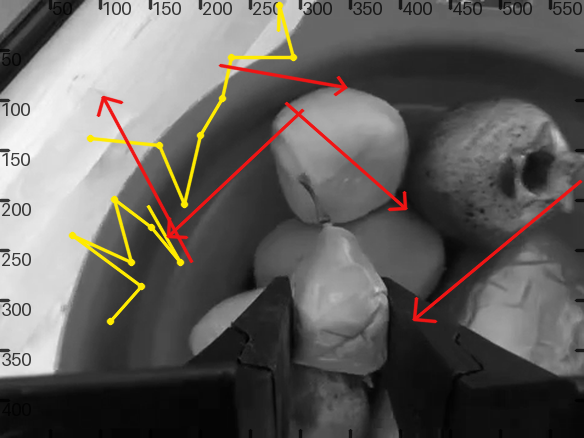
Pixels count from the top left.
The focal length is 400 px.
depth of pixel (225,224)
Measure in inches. 5.1 inches.
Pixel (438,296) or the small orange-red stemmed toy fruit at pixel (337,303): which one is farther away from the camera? Pixel (438,296).
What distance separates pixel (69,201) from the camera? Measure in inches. 13.3 inches.
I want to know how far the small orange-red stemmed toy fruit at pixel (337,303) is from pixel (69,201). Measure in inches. 12.5 inches.
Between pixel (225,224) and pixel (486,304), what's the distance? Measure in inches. 3.4 inches.
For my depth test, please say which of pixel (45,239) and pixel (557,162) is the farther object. Pixel (45,239).
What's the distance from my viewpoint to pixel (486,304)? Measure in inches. 4.8 inches.
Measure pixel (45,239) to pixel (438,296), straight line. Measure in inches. 12.6 inches.
